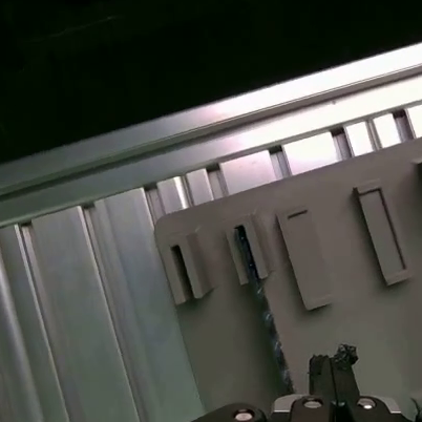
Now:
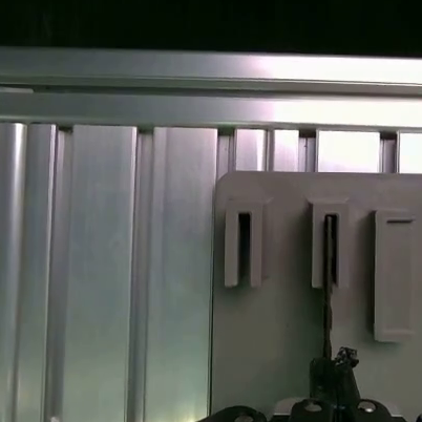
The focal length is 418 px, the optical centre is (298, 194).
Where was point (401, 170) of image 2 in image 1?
[293, 173]
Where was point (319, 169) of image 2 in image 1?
[229, 193]
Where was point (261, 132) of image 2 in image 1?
[177, 178]
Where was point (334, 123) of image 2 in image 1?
[228, 154]
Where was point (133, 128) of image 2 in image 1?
[78, 207]
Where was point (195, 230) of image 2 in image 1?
[149, 270]
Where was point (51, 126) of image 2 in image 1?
[14, 226]
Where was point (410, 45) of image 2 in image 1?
[335, 38]
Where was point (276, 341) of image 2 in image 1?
[237, 335]
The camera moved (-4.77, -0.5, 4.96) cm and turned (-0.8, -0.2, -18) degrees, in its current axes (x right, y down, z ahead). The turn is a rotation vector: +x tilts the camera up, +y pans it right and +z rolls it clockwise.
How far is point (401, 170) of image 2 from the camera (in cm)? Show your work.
In image 1: (293, 173)
Lens distortion: small
Corrected for the turn = (293, 173) rotated by (0.8, 0.2, 18) degrees = (302, 167)
Parallax in x = 302 - 401 = -99 px
Pixels from centre = 302 - 298 = 4 px
Depth = (focal length · move right - pixels from centre · move ahead) / parallax = (418 · (-4.77) - 4 · 4.96) / (-99) = (-1993.86 - 19.84) / (-99) = -2013.7 / (-99) = 20.3 cm
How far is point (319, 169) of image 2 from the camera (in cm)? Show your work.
In image 1: (229, 193)
Lens distortion: small
Corrected for the turn = (229, 193) rotated by (0.8, 0.2, 18) degrees = (235, 166)
Parallax in x = 235 - 319 = -84 px
Pixels from centre = 235 - 298 = -63 px
Depth = (focal length · move right - pixels from centre · move ahead) / parallax = (418 · (-4.77) - (-63) · 4.96) / (-84) = (-1993.86 - (-312.48)) / (-84) = -1681.38 / (-84) = 20.0 cm
